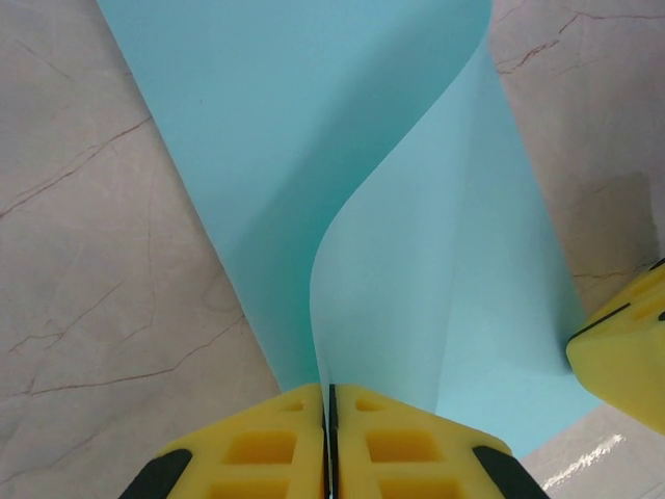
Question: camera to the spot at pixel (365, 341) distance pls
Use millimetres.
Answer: 105 mm

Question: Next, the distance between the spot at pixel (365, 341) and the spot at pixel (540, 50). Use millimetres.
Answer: 102 mm

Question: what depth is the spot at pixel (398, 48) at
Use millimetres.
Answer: 111 mm

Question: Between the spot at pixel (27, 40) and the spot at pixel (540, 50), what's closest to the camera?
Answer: the spot at pixel (27, 40)

